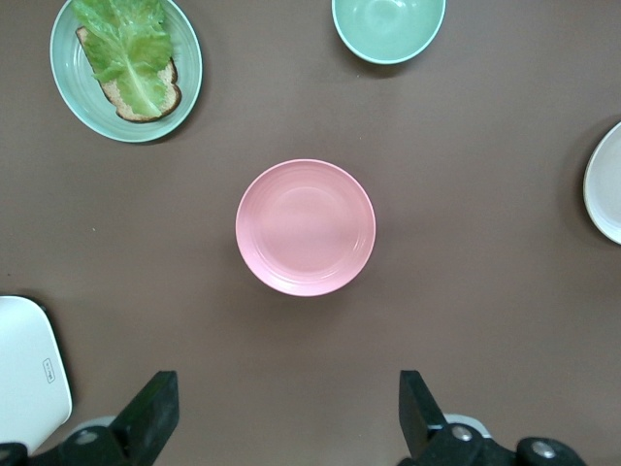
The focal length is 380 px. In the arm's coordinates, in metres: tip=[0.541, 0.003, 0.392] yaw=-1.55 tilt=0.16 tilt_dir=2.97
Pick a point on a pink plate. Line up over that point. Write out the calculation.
Pink plate: at (305, 227)
Spot straight below the gripper: (314, 213)
Gap right in the picture ≈ -0.014 m
Gap up in the picture ≈ -0.021 m
Picture right, in the arm's axes = (cos(yaw), sin(yaw)) = (cos(-1.55), sin(-1.55)) = (0.021, -1.000)
Picture up, in the arm's axes = (-sin(yaw), cos(yaw)) = (1.000, 0.021)
Move = gap right * picture right + gap up * picture up = -0.014 * (0.021, -1.000) + (-0.021) * (1.000, 0.021) = (-0.021, 0.014) m
New position = tip + move = (0.541, 0.003) + (-0.021, 0.014) = (0.520, 0.017) m
Distance to move = sqrt((-0.021)^2 + 0.014^2) = 0.025 m
Lined up before moving (within 0.02 m)? 0.025 >= 0.02, so no
